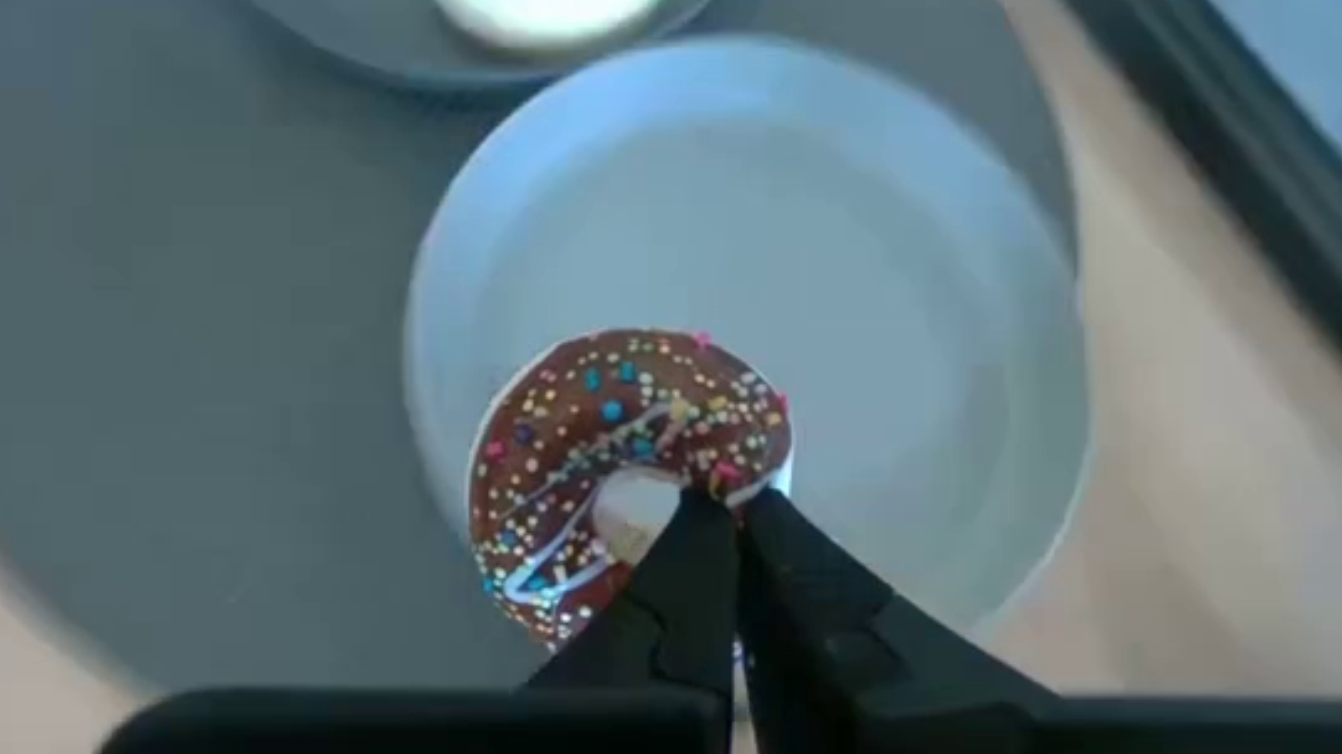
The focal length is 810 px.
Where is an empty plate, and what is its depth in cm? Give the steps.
Pixel: (943, 341)
Edges: (421, 253), (1085, 373)
Span in the image = sqrt((1085 - 421)**2 + (373 - 253)**2) = 675 px
True span ~ 19.4 cm
Distance = focal length * true span / span in the image = 810 * 19.4 / 675 = 23.3 cm
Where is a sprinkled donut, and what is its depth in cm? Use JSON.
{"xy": [628, 479], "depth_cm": 11.2}
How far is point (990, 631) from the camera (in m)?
0.209
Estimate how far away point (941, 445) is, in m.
0.240
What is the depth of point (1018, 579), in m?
0.213
